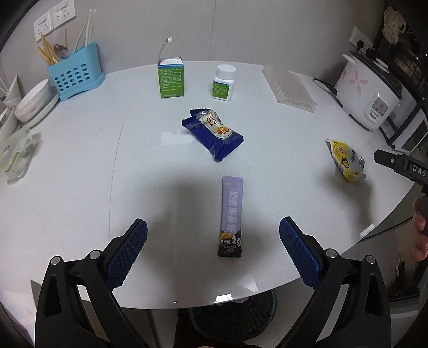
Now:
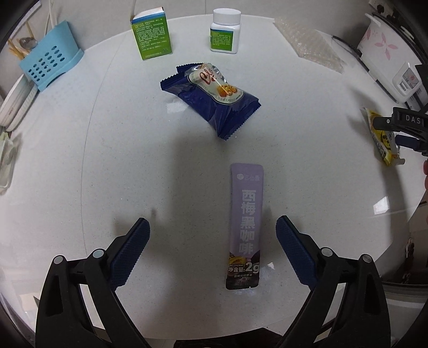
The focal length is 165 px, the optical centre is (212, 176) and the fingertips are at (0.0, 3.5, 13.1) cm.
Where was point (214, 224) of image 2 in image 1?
[211, 212]
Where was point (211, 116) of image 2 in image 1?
[211, 146]
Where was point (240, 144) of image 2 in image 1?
[228, 165]
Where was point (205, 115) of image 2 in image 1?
[207, 145]
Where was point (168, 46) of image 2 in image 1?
[181, 90]
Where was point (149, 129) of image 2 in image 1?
[169, 150]
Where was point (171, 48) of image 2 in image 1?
[183, 91]
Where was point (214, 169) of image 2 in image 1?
[211, 179]
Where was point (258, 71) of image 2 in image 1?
[244, 115]
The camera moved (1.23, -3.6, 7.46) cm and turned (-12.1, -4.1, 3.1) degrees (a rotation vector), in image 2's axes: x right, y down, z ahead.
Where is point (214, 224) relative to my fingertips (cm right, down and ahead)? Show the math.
Match in image 1: (211, 212)
Lens distortion: small
Corrected for the turn = (211, 212) rotated by (12.1, 4.1, -3.1) degrees = (224, 176)
Shift in y = 176 - 224 = -48 px
Pixels from centre = 176 - 176 = 0 px
Depth = (focal length * move down - pixels from centre * move ahead) / shift = (165 * (-3.6) - 0 * 7.46) / (-48) = (-594 - 0) / (-48) = -594 / (-48) = 12.4 cm
Right of the camera ~ 0.2 cm
Down from the camera ~ 3.8 cm
Offset = (right, down, depth) - fingertips = (0.2, 3.8, 12.4) - (0.0, 3.5, 13.1) = (0.2, 0.3, -0.7) cm
Between the fingers? yes
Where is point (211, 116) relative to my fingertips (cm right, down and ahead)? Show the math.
Match in image 1: (211, 146)
Lens distortion: small
Corrected for the turn = (211, 146) rotated by (12.1, 4.1, -3.1) degrees = (220, 108)
Shift in x = 220 - 211 = 9 px, too small to triangulate
Depth ~ 14.1 cm
Right of the camera ~ 0.0 cm
Down from the camera ~ -5.4 cm
Offset = (right, down, depth) - fingertips = (0.0, -5.4, 14.1) - (0.0, 3.5, 13.1) = (0.0, -8.9, 1.0) cm
Between the fingers? no
